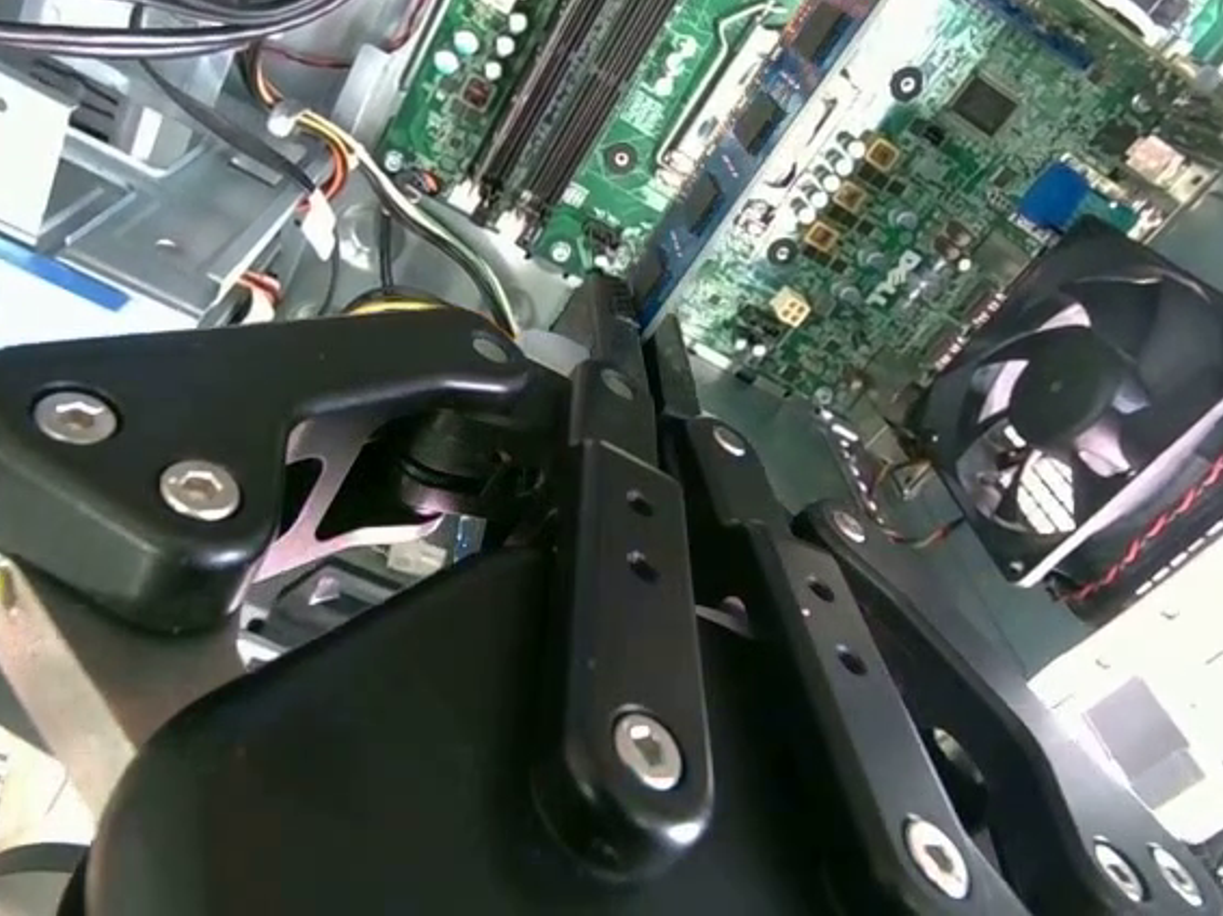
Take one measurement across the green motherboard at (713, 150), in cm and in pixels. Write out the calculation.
Physical size ≈ 28.0 cm
Endpoints: (383, 150), (1174, 150)
Size in pixels = 1174 − 383 = 791 px
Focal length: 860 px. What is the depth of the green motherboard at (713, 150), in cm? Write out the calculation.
Distance = focal length × physical size ÷ size in pixels = 860 × 28.0 ÷ 791 = 30.4 cm
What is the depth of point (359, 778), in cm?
6.1
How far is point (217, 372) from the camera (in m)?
0.089
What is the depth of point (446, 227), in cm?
33.9
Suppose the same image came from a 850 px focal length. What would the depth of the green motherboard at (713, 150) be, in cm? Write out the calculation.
Distance = focal length × physical size ÷ size in pixels = 850 × 28.0 ÷ 791 = 30.1 cm
